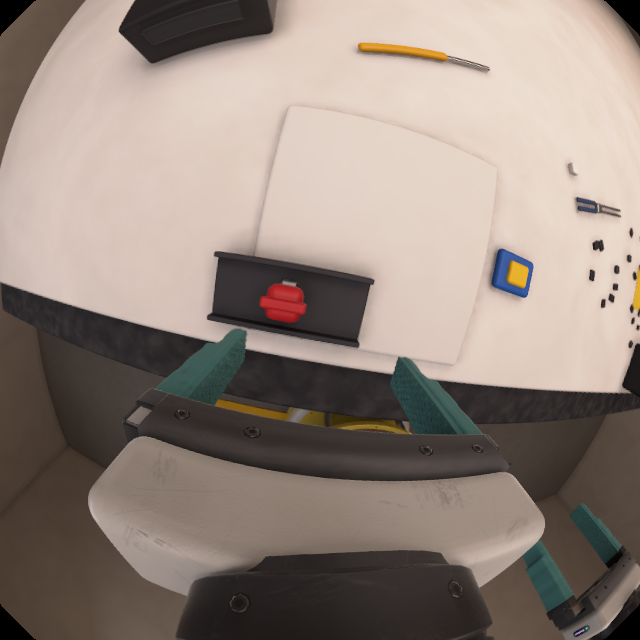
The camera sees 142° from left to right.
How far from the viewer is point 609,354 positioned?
16.67 inches

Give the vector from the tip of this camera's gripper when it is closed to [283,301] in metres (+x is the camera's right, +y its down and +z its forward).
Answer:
(-0.043, -0.050, 0.112)

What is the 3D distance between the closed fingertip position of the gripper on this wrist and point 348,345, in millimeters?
175

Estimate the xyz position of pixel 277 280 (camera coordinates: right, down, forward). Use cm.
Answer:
(-5.8, -5.4, 34.8)

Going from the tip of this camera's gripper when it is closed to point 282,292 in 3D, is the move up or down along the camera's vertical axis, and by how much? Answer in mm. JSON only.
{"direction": "up", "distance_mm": 61}

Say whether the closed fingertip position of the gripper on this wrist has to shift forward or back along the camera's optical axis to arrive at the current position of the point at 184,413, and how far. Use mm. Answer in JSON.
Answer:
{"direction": "back", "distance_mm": 122}

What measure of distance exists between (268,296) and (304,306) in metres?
0.04

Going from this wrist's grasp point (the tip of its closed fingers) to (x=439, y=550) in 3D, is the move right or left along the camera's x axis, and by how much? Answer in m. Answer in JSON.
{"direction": "right", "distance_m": 0.022}

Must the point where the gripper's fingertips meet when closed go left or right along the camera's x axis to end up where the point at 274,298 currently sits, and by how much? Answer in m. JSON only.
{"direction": "left", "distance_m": 0.054}

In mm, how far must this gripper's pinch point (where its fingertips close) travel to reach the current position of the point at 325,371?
274

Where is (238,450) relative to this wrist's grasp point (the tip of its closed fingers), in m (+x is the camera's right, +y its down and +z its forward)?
(-0.021, 0.003, -0.129)

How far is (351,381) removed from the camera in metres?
0.46

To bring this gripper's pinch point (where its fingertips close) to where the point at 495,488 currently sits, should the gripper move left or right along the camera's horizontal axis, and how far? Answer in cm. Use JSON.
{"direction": "right", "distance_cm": 4.6}

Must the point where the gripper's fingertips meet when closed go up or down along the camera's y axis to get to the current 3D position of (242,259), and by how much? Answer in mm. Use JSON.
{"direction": "up", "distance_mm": 108}

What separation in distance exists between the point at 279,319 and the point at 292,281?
0.173ft

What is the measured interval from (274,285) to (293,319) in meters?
0.05

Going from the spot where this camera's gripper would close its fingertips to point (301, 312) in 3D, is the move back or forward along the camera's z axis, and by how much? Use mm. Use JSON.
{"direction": "forward", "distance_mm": 114}

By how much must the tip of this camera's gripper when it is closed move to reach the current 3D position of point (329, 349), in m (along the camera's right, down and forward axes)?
(0.014, 0.017, 0.214)

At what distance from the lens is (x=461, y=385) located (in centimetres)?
46.4

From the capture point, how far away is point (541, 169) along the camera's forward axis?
1.038 feet
